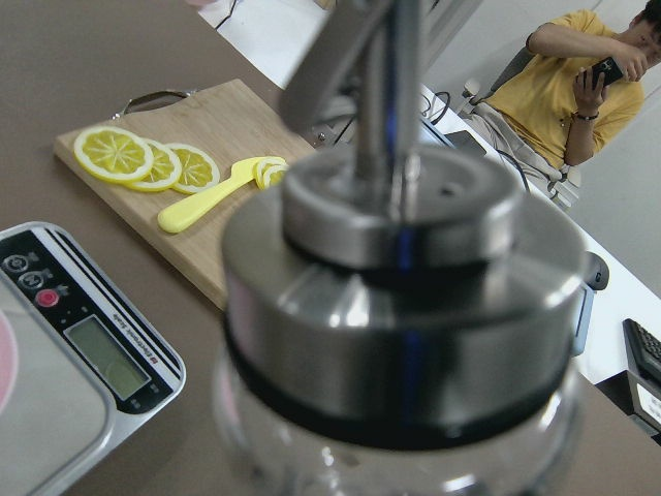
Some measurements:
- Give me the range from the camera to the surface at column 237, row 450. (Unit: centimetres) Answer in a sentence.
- The camera is 29.4 centimetres from the surface at column 237, row 450.
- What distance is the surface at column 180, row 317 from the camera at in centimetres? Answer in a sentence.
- I'd estimate 34.9 centimetres.
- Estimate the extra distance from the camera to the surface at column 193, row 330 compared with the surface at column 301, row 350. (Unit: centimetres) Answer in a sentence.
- Depth difference is 16.0 centimetres.
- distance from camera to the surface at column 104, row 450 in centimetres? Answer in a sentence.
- The depth is 25.4 centimetres.
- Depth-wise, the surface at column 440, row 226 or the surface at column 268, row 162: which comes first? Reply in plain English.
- The surface at column 440, row 226, by the look of it.
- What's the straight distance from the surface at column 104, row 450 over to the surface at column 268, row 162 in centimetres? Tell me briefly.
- roughly 29.1 centimetres
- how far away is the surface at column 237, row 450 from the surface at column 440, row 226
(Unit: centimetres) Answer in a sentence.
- It comes to 19.2 centimetres.
